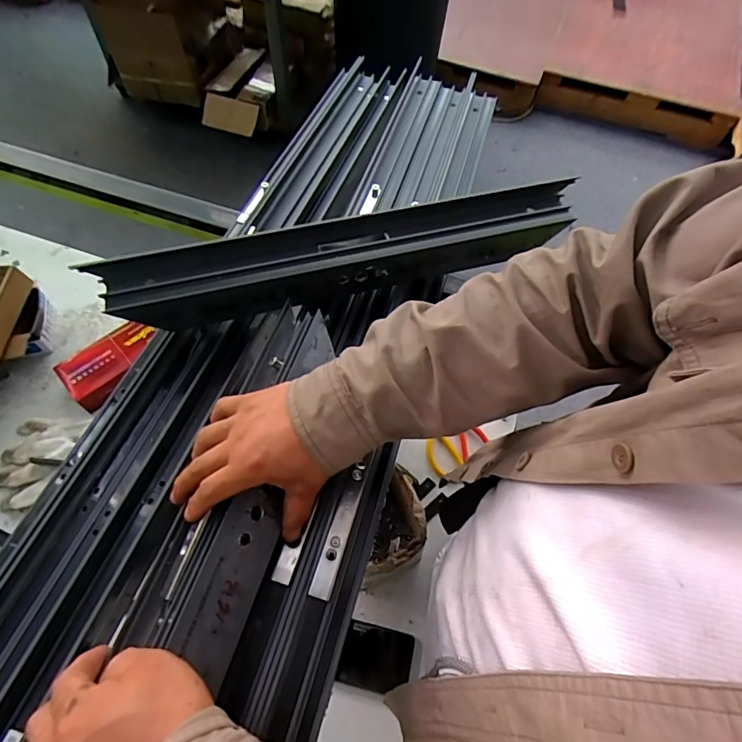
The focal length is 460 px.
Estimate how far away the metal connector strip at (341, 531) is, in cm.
42.9
